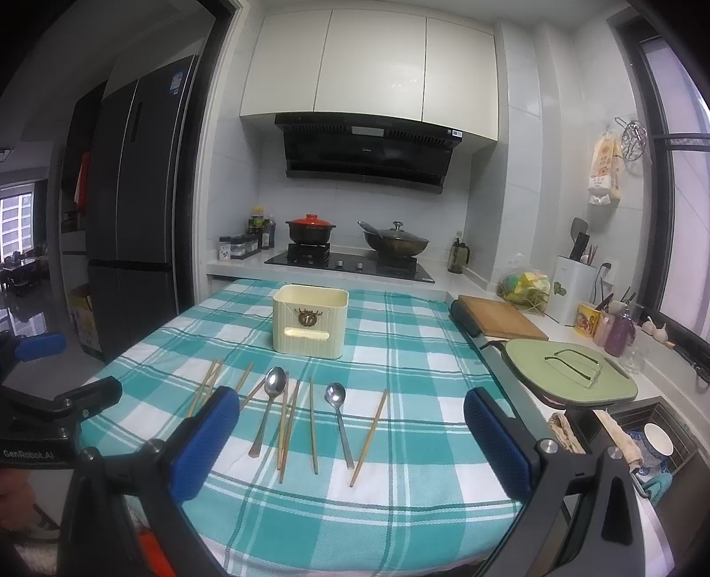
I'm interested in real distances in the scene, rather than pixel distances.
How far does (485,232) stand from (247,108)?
51.59 inches

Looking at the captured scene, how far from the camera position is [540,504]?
42 millimetres

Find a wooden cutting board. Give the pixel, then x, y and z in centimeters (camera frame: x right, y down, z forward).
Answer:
(501,318), at (45.3, 3.2, 72.7)

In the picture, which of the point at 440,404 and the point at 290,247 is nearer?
the point at 440,404

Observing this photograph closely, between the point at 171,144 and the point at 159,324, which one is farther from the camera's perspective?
the point at 159,324

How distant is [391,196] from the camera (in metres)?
1.461

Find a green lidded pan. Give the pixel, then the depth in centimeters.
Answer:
(572, 373), 44.1 centimeters

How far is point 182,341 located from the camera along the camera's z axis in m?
0.569

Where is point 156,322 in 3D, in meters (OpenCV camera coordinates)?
(-0.972, 0.077, 1.120)

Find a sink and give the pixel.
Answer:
(672, 490)

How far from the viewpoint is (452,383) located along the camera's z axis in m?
0.540

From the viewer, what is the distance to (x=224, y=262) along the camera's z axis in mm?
1116

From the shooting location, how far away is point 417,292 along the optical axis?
3.424 feet

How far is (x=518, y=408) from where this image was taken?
421 mm

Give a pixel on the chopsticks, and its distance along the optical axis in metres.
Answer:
(313, 426), 0.390 metres

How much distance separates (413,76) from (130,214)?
1.506 metres

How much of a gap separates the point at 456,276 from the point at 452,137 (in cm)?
70.1

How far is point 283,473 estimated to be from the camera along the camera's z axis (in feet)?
0.978

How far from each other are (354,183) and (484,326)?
1.151 meters

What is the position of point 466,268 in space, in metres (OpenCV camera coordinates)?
(0.633, -0.209, 1.381)

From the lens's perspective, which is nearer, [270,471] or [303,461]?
[270,471]
